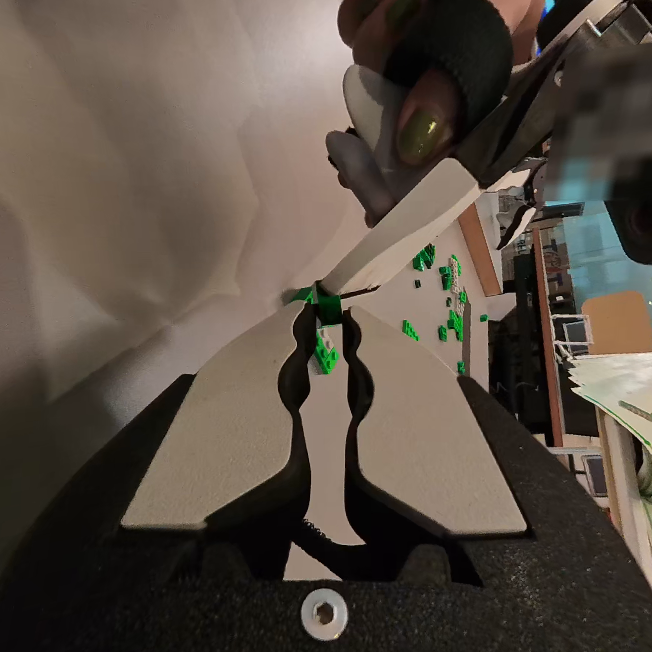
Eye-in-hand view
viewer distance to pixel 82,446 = 115 mm.
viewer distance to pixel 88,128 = 130 mm.
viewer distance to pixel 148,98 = 151 mm.
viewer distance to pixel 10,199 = 108 mm.
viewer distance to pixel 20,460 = 102 mm.
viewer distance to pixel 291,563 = 186 mm.
